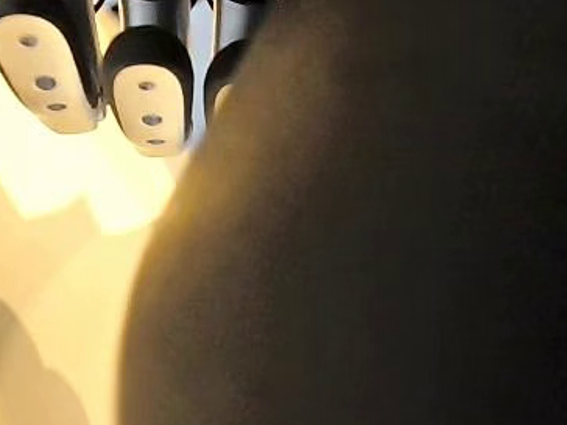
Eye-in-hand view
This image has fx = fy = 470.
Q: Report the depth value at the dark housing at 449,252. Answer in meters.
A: 0.050 meters
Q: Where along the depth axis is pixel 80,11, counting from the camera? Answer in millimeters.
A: 89 millimeters
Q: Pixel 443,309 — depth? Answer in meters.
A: 0.050 meters
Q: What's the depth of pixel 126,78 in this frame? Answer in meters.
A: 0.097 meters
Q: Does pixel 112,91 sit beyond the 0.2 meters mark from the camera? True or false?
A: false
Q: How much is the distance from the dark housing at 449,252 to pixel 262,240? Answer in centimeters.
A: 2.2 centimeters
